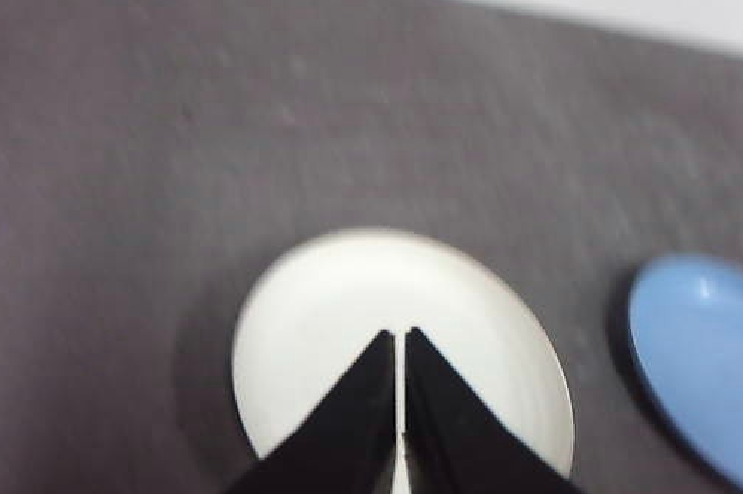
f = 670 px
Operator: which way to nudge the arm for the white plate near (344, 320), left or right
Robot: Left for the white plate near (344, 320).
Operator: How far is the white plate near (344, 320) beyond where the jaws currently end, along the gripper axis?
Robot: Around 262 mm to go.
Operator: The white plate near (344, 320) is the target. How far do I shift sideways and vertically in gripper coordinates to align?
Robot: The gripper should go 37 mm left and 156 mm down.
